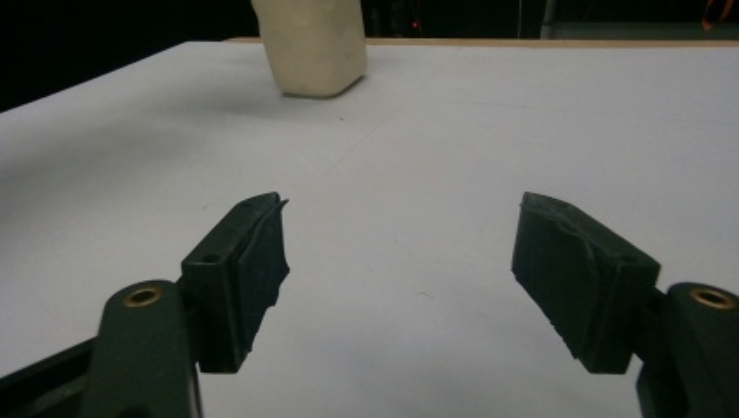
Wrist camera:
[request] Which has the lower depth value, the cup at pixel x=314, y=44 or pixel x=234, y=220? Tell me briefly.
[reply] Depth-wise, of the cup at pixel x=314, y=44 and pixel x=234, y=220, the nearer is pixel x=234, y=220.
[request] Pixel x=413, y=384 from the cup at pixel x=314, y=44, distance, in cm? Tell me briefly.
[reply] Measured point to point, pixel x=413, y=384 and the cup at pixel x=314, y=44 are 28.9 cm apart.
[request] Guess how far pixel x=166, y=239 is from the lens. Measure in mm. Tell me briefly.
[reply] From the lens, pixel x=166, y=239 is about 227 mm away.
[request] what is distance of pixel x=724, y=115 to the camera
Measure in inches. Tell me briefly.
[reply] Along the camera's viewing axis, pixel x=724, y=115 is 9.5 in out.
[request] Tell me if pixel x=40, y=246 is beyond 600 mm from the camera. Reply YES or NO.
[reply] NO
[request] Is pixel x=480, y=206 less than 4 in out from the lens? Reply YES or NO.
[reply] NO
